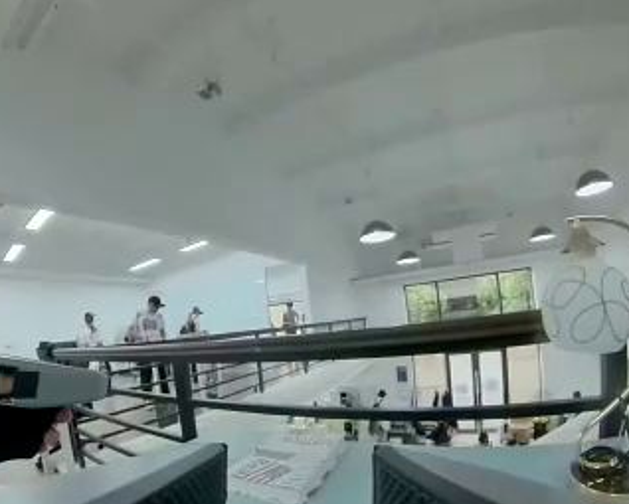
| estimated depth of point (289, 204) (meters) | 5.01 |
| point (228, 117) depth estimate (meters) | 3.42 |
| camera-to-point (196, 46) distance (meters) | 2.42 |
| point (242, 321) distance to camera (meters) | 5.01 |
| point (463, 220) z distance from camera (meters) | 6.03 |
